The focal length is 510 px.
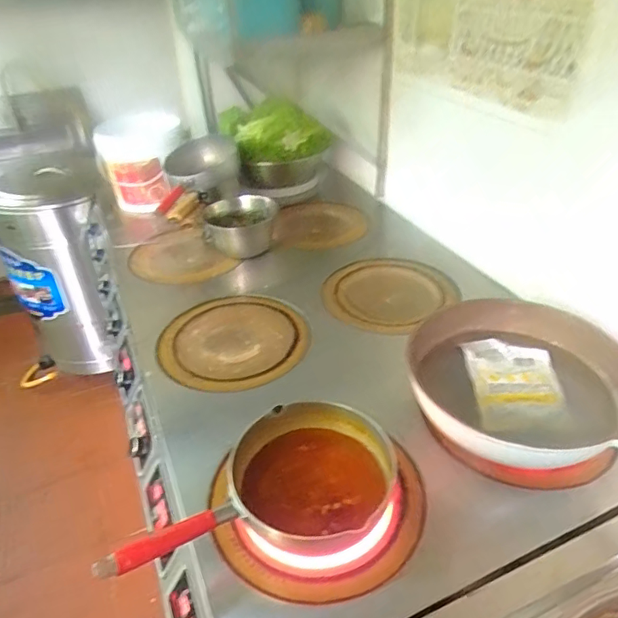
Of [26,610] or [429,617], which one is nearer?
[429,617]

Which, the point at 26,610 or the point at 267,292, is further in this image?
the point at 26,610

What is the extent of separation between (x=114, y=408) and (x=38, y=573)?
616mm

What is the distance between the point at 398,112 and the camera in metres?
1.372

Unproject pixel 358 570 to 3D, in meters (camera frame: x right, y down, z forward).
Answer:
(0.059, 0.312, 0.605)

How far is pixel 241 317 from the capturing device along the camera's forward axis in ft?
3.388

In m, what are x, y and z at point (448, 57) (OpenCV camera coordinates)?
(0.310, -0.560, 1.130)

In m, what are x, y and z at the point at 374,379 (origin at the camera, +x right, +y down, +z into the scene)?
(0.117, 0.127, 0.907)

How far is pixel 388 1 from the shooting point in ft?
4.322

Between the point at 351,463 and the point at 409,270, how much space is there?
1.879 ft

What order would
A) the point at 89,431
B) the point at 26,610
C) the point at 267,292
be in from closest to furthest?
the point at 267,292 < the point at 26,610 < the point at 89,431

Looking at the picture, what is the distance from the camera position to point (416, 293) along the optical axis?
1.109 metres

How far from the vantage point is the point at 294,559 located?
1.969 ft

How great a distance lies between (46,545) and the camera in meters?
1.587

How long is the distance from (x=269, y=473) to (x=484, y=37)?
2.966 ft

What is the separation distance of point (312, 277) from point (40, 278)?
1.127 m

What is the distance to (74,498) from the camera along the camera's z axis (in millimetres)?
1690

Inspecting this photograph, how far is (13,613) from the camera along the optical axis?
1442 mm

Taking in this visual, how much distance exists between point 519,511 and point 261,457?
0.387 meters

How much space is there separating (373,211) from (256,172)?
0.366 meters

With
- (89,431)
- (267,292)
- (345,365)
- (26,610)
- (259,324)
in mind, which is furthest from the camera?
(89,431)

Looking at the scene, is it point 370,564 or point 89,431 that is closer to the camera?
point 370,564

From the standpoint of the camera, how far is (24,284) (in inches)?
72.96
